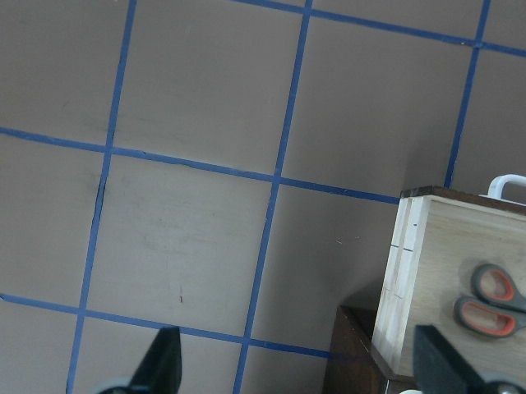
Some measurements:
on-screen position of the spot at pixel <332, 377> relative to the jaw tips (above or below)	Below.
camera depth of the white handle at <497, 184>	39.9 centimeters.
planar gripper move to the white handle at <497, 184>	Right 23.2 centimeters, up 4.7 centimeters.
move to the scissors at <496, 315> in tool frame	Right 24.8 centimeters, down 10.3 centimeters, forward 25.7 centimeters.
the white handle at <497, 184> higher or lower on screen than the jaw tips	Higher.
